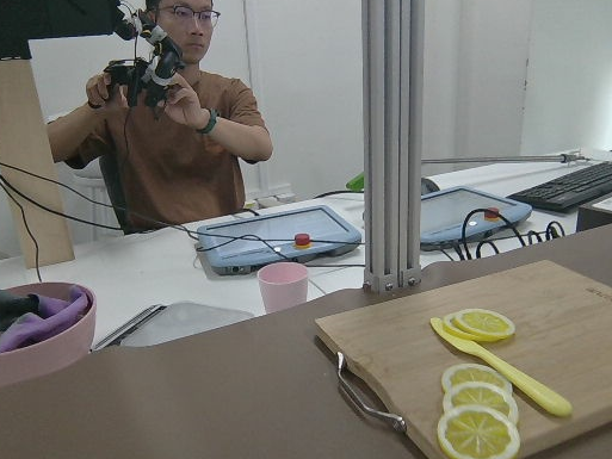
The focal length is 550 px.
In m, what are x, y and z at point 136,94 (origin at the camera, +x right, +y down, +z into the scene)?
(-0.359, -0.285, 1.171)

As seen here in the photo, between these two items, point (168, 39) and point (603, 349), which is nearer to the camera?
point (603, 349)

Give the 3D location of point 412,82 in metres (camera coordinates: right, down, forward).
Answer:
(0.115, -0.159, 0.609)

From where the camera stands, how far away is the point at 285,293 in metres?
0.780

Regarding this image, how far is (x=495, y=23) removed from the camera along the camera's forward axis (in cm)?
242.1

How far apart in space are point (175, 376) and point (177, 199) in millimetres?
1073

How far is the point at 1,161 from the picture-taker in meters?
1.017

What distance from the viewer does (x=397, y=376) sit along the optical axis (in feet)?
1.628

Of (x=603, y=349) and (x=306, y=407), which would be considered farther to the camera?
(x=603, y=349)

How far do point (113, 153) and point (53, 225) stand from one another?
495mm

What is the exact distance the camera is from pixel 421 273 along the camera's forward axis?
713mm

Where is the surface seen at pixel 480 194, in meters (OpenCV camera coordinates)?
(0.397, -0.079, 1.281)

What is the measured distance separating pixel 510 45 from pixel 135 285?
201.8 centimetres

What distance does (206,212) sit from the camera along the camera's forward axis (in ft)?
5.265

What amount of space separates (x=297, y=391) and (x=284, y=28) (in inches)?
89.20

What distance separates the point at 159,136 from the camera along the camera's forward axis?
1.494m

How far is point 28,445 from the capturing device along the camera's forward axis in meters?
0.456

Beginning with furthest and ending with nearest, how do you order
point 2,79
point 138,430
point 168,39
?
point 168,39 → point 2,79 → point 138,430

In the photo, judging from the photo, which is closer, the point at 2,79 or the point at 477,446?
the point at 477,446

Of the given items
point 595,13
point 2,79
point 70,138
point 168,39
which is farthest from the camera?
point 595,13

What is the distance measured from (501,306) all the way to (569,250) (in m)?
0.234

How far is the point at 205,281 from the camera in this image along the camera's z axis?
0.990 m

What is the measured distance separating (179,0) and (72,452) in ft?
3.867
